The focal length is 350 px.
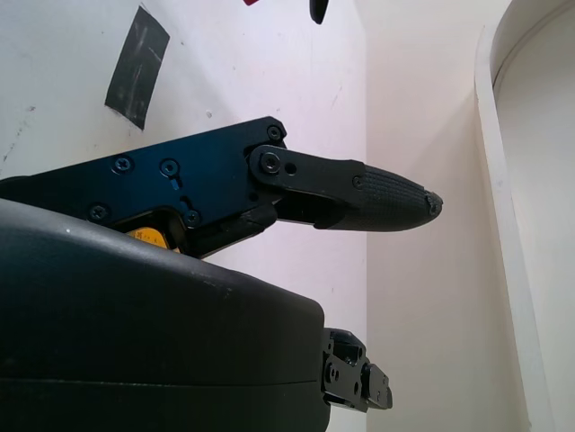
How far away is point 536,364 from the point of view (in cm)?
54.5

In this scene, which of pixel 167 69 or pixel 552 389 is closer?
pixel 167 69

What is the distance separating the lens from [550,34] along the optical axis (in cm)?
83.4

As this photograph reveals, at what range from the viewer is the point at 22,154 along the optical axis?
0.164 meters

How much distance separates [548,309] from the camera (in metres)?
0.650

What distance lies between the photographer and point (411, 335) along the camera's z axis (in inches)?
27.17

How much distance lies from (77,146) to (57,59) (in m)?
0.045

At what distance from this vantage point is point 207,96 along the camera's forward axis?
0.298m

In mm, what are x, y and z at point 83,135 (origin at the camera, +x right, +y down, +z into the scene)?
(-117, -45, 193)

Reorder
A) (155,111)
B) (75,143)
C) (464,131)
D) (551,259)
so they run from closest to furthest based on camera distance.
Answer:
1. (75,143)
2. (155,111)
3. (551,259)
4. (464,131)

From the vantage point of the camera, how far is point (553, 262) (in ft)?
2.209

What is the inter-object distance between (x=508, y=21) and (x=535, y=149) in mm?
290

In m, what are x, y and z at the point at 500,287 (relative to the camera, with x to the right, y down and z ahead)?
(0.381, 0.131, 0.649)

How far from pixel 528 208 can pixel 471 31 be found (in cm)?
45.9

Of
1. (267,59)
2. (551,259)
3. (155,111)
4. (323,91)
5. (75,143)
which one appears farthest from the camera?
(551,259)

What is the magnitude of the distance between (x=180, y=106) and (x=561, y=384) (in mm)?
744

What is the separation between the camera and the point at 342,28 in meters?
0.718

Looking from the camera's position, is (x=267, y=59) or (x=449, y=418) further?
(x=449, y=418)

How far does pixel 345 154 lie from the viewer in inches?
25.43

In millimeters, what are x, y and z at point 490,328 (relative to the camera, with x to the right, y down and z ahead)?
(368, 211, 661)

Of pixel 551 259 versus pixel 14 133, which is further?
pixel 551 259

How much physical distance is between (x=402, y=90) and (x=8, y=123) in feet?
2.754

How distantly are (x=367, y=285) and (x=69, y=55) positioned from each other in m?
0.642
